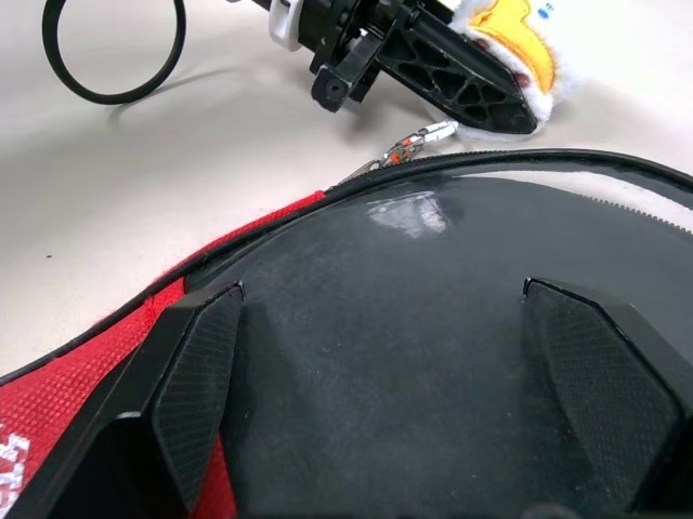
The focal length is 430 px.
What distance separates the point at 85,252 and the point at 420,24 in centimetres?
14.0

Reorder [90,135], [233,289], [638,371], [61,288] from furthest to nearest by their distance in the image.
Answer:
1. [90,135]
2. [61,288]
3. [233,289]
4. [638,371]

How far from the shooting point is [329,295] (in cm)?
11.2

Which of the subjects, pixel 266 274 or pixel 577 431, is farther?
pixel 266 274

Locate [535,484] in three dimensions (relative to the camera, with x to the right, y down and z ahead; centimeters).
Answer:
(3.9, 4.5, 8.4)

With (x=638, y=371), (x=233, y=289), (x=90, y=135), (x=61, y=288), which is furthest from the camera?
(x=90, y=135)

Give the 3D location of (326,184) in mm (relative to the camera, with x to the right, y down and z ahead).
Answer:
(-5, -28, 162)

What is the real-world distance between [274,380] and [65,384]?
0.150 ft

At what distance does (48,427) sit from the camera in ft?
0.290

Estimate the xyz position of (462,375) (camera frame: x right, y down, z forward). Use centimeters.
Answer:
(2.8, 2.7, 9.9)

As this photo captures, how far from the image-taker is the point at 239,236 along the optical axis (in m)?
0.118

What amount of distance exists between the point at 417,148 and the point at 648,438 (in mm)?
128

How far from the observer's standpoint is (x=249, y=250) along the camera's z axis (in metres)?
0.118

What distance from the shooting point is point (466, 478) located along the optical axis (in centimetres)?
8.6

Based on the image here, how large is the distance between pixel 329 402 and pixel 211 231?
0.077 meters

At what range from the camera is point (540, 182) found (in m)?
0.145

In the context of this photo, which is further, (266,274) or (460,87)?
(460,87)

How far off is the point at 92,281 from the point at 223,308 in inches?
2.72

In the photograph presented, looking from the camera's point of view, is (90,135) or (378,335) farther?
(90,135)

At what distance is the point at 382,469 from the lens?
8.7 cm

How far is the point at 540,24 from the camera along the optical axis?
163 mm

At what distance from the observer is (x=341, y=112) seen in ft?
0.624

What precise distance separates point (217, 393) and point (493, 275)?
0.077 metres
